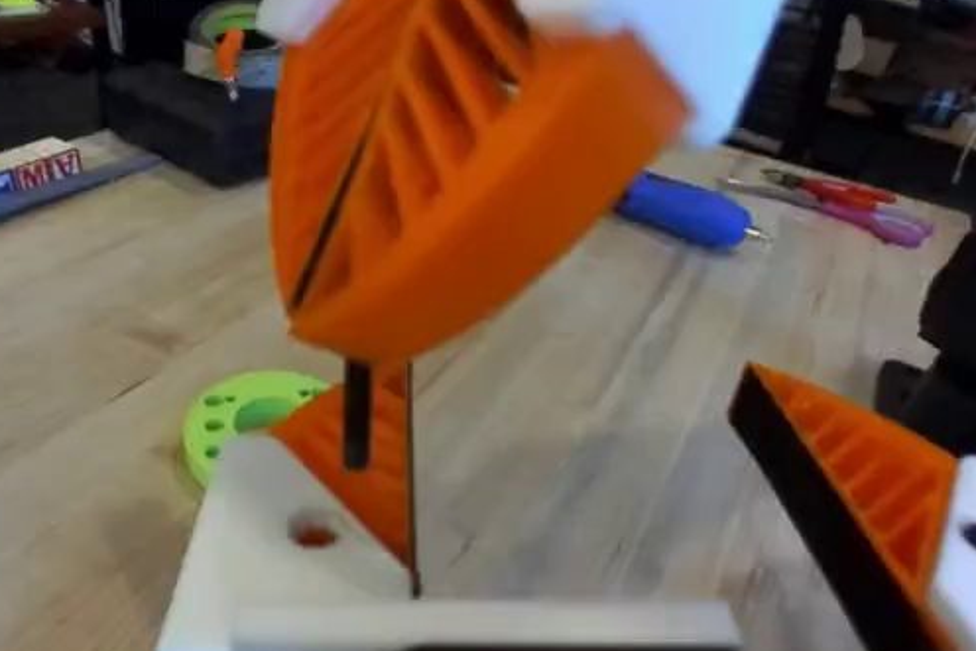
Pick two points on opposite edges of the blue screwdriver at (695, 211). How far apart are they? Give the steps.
Real size ≈ 4.4 cm
Opposite edges: (686, 239), (702, 190)
Apparent size = √((702 − 686)² + (239 − 190)²) = 52 px
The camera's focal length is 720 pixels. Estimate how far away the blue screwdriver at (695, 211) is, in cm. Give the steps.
Distance = focal length × real size / apparent size = 720 × 4.4 / 52 = 60.9 cm
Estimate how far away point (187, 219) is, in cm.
58.8
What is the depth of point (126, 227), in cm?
56.9
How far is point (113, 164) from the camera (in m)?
0.646
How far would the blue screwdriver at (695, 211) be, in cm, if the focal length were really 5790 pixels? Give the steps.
Distance = focal length × real size / apparent size = 5790 × 4.4 / 52 = 489.9 cm
